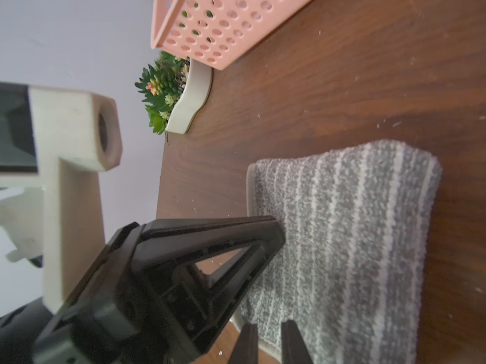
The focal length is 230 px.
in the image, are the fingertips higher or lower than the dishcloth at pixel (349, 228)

Lower

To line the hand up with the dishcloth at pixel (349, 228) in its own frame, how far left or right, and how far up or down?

Right: 4.2 centimeters, up: 3.0 centimeters

